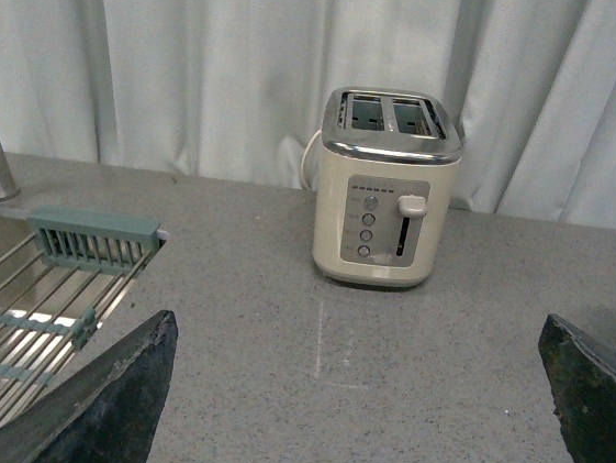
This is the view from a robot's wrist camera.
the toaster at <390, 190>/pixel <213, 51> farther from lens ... pixel <213, 51>
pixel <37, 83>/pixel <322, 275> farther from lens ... pixel <37, 83>
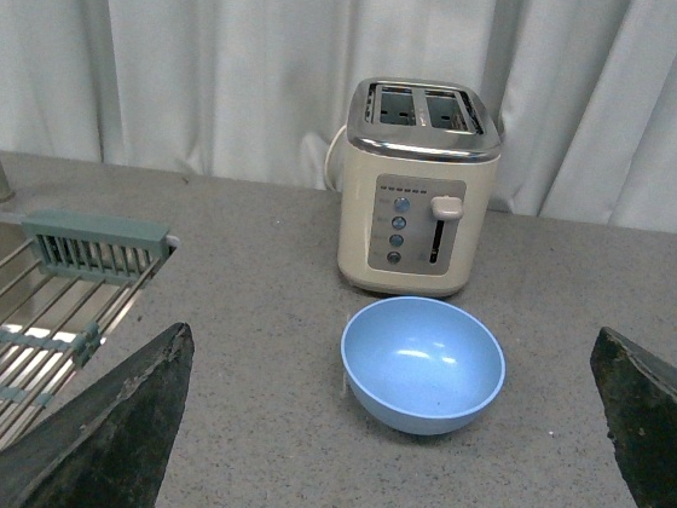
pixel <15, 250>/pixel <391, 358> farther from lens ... pixel <15, 250>
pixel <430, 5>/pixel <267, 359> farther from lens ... pixel <430, 5>
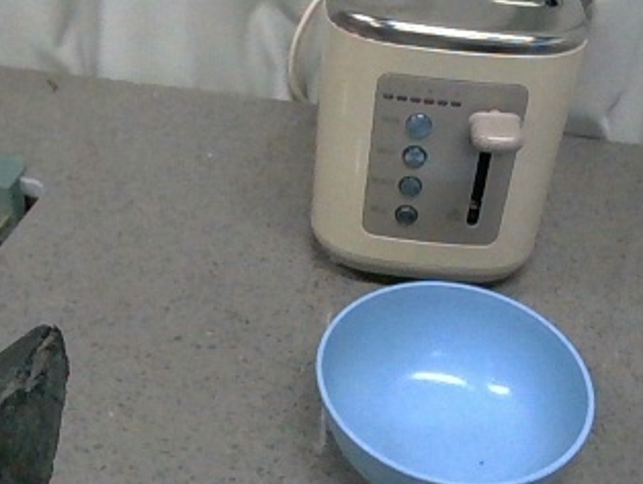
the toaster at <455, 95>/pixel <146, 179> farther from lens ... pixel <146, 179>
